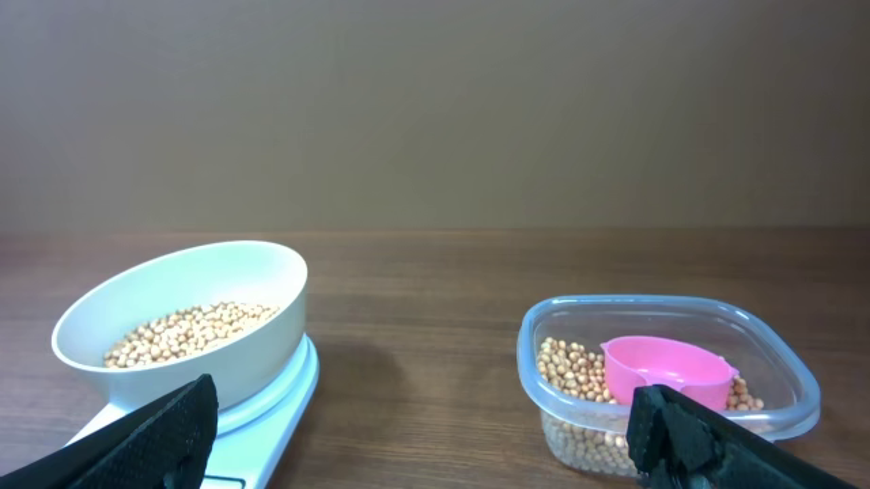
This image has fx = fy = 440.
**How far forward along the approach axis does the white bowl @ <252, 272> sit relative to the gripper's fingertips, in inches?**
10.9 in

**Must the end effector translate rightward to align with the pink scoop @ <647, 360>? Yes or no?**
Yes

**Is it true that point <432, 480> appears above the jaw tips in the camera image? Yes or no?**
No

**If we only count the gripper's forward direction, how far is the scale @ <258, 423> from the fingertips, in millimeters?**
152 mm

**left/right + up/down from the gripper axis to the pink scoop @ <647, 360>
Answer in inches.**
Right: 6.0 in and down: 5.2 in

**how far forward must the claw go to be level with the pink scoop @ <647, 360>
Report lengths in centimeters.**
17.7 cm

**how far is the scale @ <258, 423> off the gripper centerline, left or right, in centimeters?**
Left: 12.0 cm

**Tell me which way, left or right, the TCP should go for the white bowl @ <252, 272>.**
Left

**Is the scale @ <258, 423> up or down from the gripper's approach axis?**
Down

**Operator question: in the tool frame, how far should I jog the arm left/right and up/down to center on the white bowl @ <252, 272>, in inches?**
Left: 6.4 in and down: 4.6 in

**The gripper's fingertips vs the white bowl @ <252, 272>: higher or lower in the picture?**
Lower

